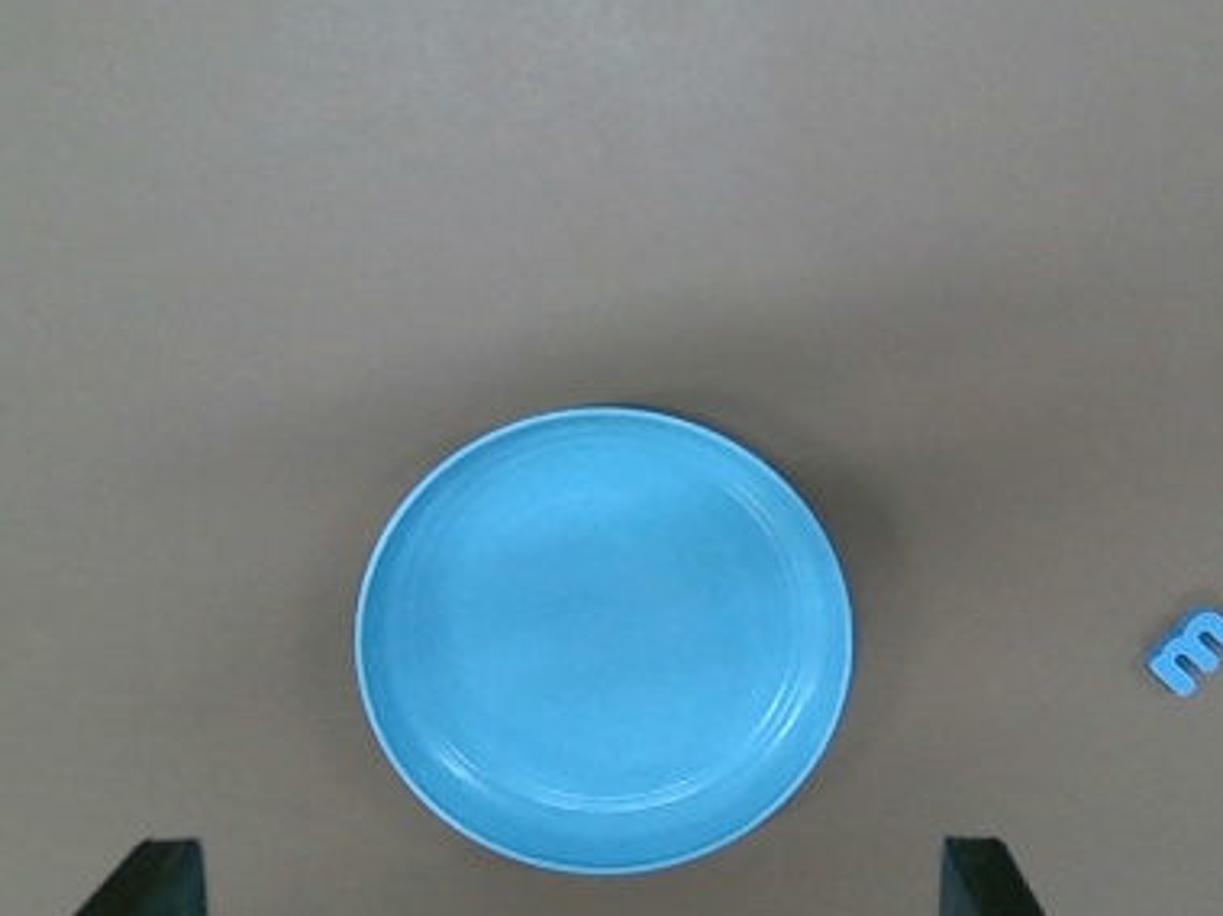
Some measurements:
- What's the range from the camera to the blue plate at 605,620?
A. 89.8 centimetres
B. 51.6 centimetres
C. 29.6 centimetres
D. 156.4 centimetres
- B
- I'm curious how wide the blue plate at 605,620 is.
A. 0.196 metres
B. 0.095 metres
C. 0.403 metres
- A
